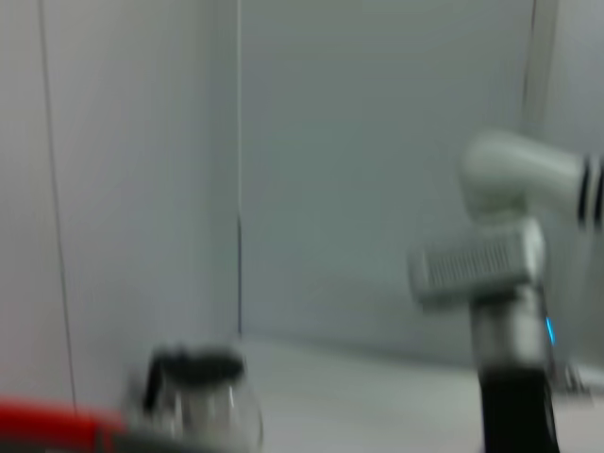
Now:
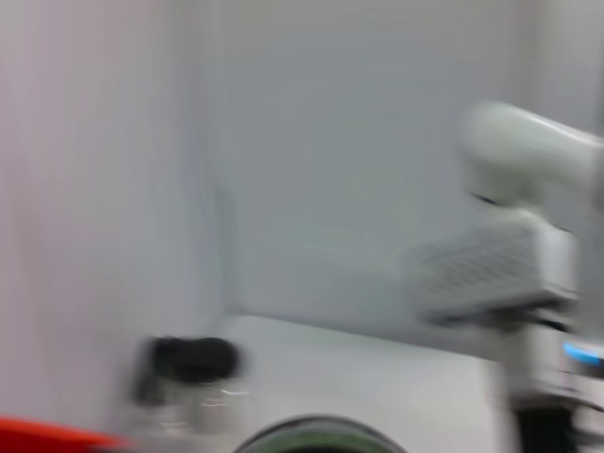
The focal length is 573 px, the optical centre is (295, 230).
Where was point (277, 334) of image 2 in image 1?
[279, 351]
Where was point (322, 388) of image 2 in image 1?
[321, 400]
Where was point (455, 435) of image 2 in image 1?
out of view
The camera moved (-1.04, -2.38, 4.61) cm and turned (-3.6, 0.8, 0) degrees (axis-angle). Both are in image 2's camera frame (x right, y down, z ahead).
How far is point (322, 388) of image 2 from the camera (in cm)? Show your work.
In image 1: (321, 400)
Lens distortion: small
Without the rotation = (321, 400) rotated by (3.6, -0.8, 0) degrees = (313, 361)
Shift in y = 361 − 388 = -27 px
Pixels from centre = 361 − 230 = 131 px
Depth = (focal length × move down − pixels from centre × move ahead) ÷ shift = (573 × (-2.38) − 131 × 4.61) ÷ (-27) = (-1363.74 − 603.91) ÷ (-27) = -1967.65 ÷ (-27) = 72.9 cm
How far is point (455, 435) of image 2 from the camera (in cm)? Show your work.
In image 1: out of view, so can't triangulate
Depth ≈ 65.9 cm
